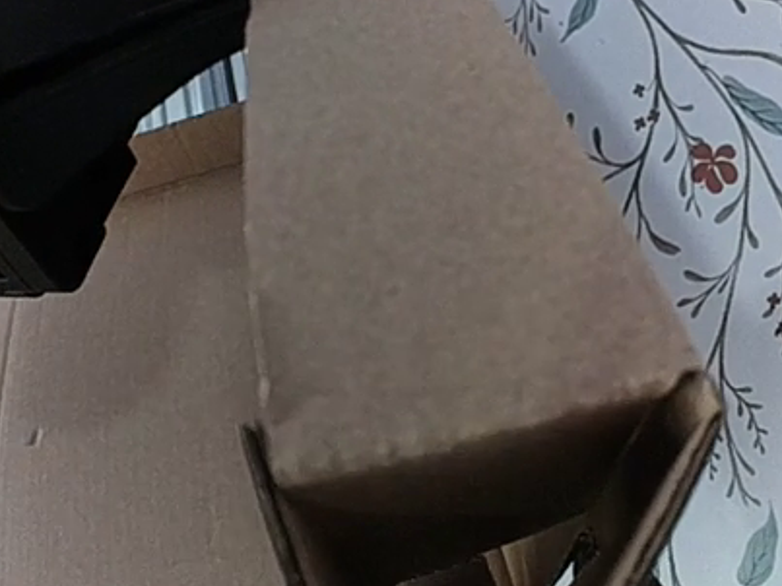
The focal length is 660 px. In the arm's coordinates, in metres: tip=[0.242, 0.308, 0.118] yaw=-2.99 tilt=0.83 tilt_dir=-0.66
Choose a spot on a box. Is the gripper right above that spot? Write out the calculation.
Box: pixel (369, 317)
Going straight down, the gripper lands at: (691, 409)
Error right in the image ≈ 0.027 m, after correcting for the viewing angle (in raw pixels, the point is left of the landing spot)
Error up in the image ≈ 0.037 m
Image right, in the arm's axes = (cos(yaw), sin(yaw)) = (cos(-2.99), sin(-2.99)) = (-0.989, -0.151)
Image up, in the arm's axes = (-sin(yaw), cos(yaw)) = (0.151, -0.989)
Move = error right × image right + error up × image up = 0.027 × (-0.989, -0.151) + 0.037 × (0.151, -0.989) = (-0.021, -0.041) m
Goal = tip + move = (0.242, 0.308) + (-0.021, -0.041) = (0.221, 0.267) m
Distance to move = √((-0.021)² + (-0.041)²) = 0.046 m
Lined up (within 0.02 m)? 0.046 ≥ 0.02, so no
